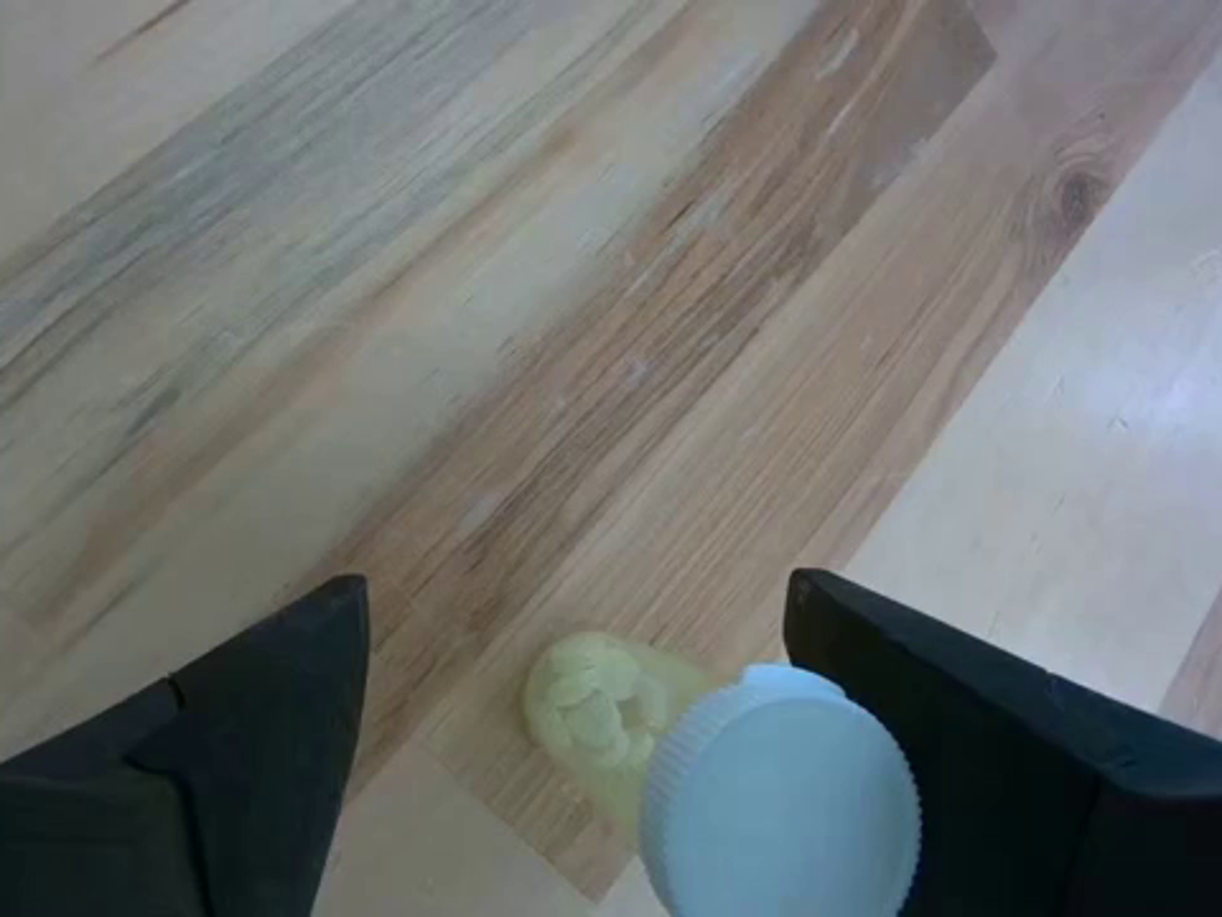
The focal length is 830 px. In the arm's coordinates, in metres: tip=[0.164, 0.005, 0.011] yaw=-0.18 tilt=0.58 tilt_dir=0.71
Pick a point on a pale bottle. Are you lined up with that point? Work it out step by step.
Pale bottle: at (762, 790)
Spot straight below the gripper: (509, 599)
Offset right in the image: about -0.007 m, ignoring height (the point only appears right of the landing spot because of the viewpoint)
Offset up in the image: about -0.011 m
Image right, in the arm's axes = (cos(yaw), sin(yaw)) = (cos(-0.18), sin(-0.18)) = (0.984, -0.179)
Image up, in the arm's axes = (-sin(yaw), cos(yaw)) = (0.179, 0.984)
Move = offset right * image right + offset up * image up = -0.007 * (0.984, -0.179) + (-0.011) * (0.179, 0.984) = (-0.009, -0.010) m
Target = tip + move = (0.164, 0.005) + (-0.009, -0.010) = (0.155, -0.005) m
Distance to move = sqrt((-0.009)^2 + (-0.010)^2) = 0.013 m
Lined up (within 0.02 m)? 0.013 < 0.02, so yes
